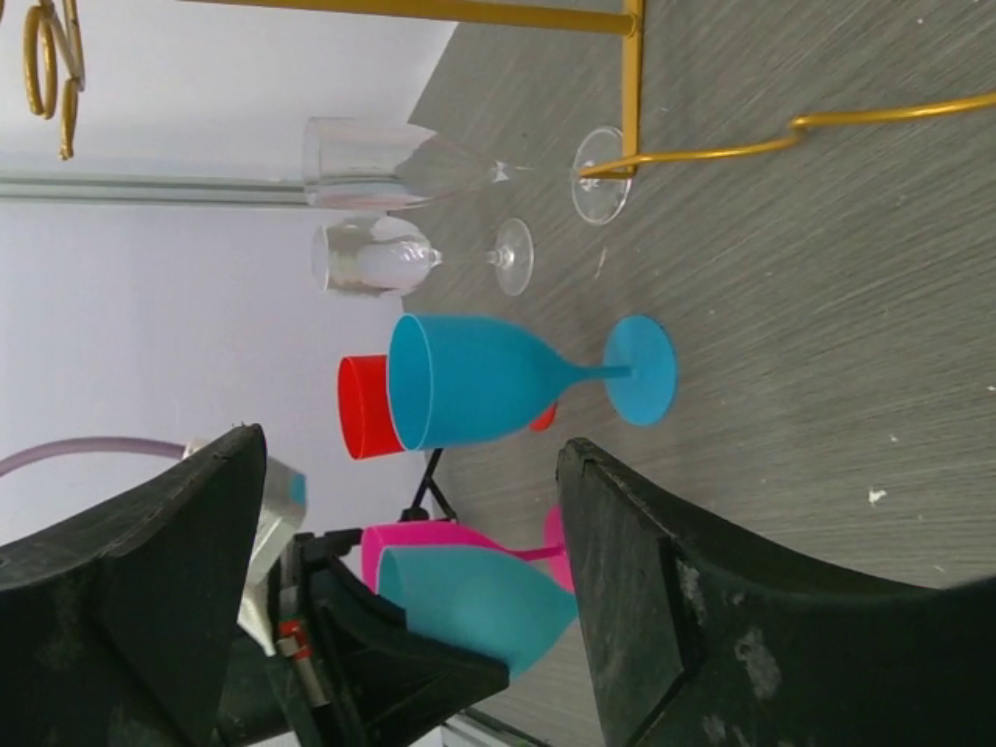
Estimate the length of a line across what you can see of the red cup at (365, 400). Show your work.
Real size: about 7.7 cm
Edge pixels: (357, 356), (375, 454)
Size in pixels = sqrt((375 - 357)^2 + (454 - 356)^2) = 100 px
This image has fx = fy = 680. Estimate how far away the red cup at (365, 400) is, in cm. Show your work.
Distance from the camera = focal length * real size / size in pixels = 680 * 7.7 / 100 = 52.4 cm
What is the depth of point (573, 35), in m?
0.50
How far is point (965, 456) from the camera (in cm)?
26.8
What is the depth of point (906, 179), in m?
0.28
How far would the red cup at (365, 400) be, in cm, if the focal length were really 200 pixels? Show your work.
Distance from the camera = focal length * real size / size in pixels = 200 * 7.7 / 100 = 15.4 cm
